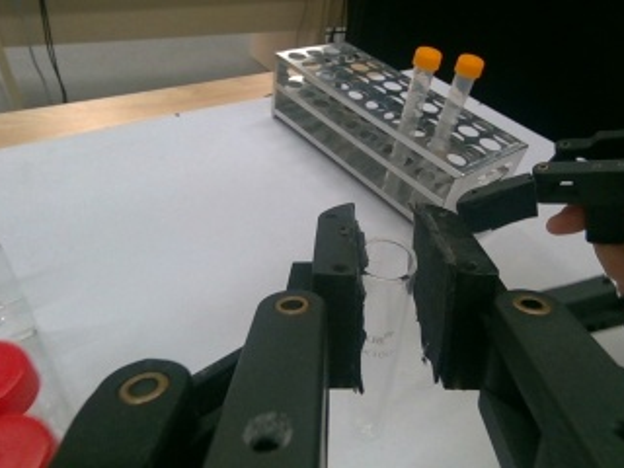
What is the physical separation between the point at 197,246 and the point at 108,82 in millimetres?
1881

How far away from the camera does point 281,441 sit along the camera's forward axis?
0.047m

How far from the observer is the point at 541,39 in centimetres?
96.5

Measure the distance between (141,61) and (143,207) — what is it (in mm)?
2053

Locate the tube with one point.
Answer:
(387,293)

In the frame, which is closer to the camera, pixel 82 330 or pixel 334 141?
pixel 82 330

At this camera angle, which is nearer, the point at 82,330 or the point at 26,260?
the point at 82,330

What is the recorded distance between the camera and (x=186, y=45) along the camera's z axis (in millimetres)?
2313

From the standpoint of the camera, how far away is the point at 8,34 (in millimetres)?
1293

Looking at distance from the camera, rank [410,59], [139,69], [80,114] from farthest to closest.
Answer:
[139,69] > [410,59] > [80,114]

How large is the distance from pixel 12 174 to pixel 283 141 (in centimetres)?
23.5

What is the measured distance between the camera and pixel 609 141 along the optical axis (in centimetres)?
19.6

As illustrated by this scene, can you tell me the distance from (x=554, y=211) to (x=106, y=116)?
0.485 meters

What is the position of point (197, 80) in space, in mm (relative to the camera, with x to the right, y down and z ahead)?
(-532, -721, 2027)

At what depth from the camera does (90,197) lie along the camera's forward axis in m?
0.348

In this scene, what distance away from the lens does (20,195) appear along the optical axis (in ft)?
1.112

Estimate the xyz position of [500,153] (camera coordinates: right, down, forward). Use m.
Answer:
(0.154, -0.066, 0.336)

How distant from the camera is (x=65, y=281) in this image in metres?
0.285
